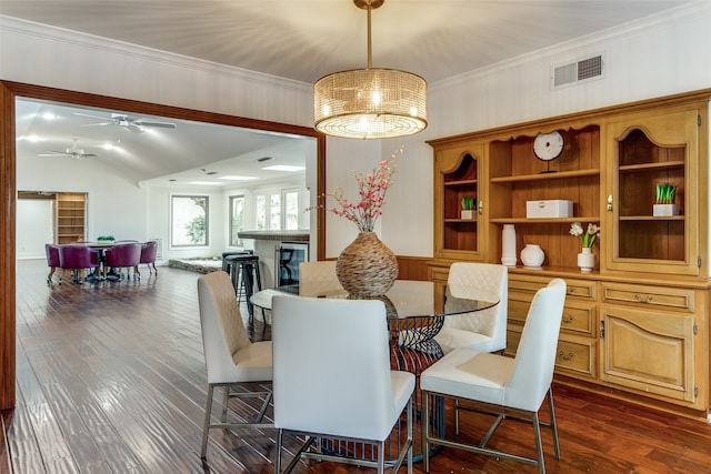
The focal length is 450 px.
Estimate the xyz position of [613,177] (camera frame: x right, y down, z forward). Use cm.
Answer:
(179, -42, 311)

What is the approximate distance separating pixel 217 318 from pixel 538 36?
9.75 feet

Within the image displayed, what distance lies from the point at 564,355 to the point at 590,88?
2.02m

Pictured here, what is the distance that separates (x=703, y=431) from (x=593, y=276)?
1.06 m

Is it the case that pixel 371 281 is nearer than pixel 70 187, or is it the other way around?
pixel 371 281

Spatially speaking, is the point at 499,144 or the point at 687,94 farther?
the point at 499,144

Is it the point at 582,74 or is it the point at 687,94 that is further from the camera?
the point at 582,74

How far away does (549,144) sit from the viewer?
11.8ft

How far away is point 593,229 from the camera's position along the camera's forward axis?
3.40 meters

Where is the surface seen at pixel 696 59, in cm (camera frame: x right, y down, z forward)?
(220, -115, 289)

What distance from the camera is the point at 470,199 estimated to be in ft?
13.6

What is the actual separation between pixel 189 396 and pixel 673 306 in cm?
323

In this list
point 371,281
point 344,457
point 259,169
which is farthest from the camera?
point 259,169

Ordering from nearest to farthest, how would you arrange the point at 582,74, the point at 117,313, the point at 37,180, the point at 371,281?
1. the point at 371,281
2. the point at 582,74
3. the point at 117,313
4. the point at 37,180

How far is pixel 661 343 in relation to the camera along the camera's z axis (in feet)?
9.27

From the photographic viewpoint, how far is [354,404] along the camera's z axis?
5.58ft

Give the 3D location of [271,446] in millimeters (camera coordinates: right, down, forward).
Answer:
(-456, 1141, 2436)

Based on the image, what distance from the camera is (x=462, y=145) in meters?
4.02

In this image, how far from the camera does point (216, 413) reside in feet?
9.37

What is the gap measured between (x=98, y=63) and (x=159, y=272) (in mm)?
8672

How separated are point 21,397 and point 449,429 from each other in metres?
2.90

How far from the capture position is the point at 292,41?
334 cm

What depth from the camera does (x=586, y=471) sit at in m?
2.17
